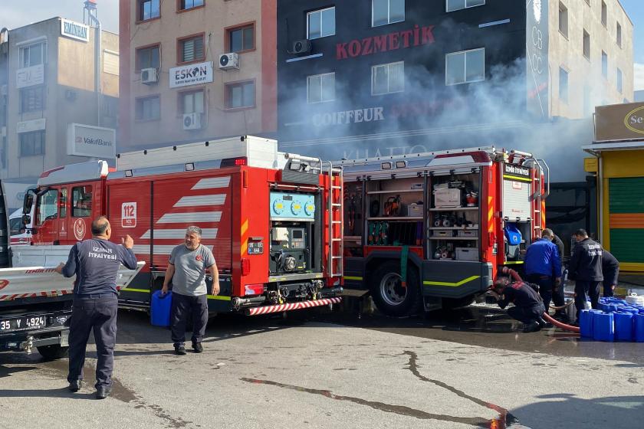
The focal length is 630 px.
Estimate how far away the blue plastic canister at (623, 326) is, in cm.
884.4
